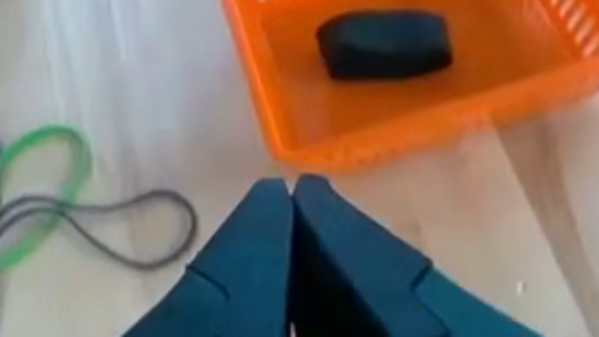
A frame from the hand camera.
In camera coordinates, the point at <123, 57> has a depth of 325 mm.
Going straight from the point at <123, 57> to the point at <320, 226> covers 260 mm.
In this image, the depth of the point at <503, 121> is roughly 302 mm.
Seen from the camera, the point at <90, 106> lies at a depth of 316 mm.
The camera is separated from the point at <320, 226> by 86 mm.
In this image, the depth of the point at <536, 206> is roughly 290 mm.
